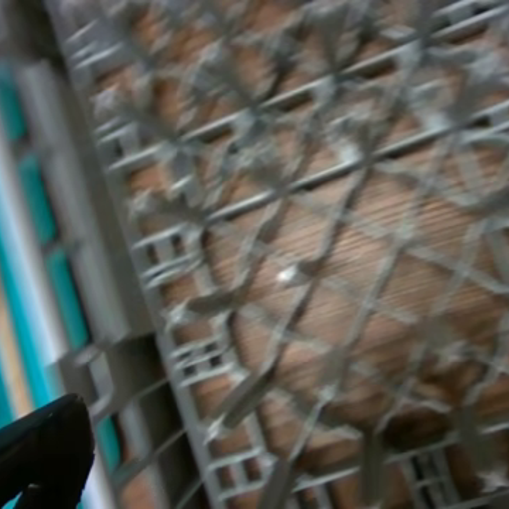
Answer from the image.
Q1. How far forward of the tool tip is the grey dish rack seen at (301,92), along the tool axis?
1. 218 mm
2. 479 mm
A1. 1. 218 mm

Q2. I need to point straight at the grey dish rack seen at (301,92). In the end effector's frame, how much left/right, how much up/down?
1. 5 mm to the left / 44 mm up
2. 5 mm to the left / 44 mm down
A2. 1. 5 mm to the left / 44 mm up

